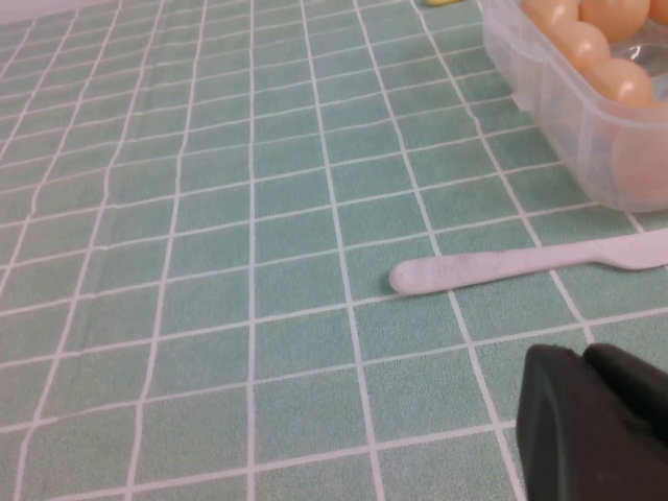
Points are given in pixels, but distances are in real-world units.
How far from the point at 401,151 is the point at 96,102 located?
28.0 cm

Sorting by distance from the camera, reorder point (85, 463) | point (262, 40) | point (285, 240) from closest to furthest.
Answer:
point (85, 463) → point (285, 240) → point (262, 40)

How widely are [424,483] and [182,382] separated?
4.71 inches

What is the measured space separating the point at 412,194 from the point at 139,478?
208mm

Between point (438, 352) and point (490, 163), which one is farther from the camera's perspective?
point (490, 163)

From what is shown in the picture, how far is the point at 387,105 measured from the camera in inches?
17.73

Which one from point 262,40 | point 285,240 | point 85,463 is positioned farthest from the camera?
point 262,40

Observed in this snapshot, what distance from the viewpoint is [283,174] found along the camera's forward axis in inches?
16.00

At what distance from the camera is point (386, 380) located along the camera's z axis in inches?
10.73

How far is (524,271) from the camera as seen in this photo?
0.994 ft

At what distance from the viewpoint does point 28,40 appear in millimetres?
682

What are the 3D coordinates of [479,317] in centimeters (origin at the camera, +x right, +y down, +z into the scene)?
(6.5, 2.8, 28.9)

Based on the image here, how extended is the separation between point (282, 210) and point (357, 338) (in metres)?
0.12

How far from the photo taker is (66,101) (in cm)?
54.4

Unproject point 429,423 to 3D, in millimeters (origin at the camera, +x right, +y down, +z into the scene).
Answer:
(37, 66, 253)

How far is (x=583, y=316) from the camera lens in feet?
0.92

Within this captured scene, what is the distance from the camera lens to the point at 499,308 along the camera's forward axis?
29.2 centimetres

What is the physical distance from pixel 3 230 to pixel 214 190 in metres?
0.14

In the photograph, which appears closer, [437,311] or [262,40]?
[437,311]

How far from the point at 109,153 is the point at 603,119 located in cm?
33.5

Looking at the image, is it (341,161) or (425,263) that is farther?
(341,161)

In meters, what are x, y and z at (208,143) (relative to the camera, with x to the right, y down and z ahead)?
(-0.091, -0.081, 0.452)

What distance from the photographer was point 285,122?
45.7cm
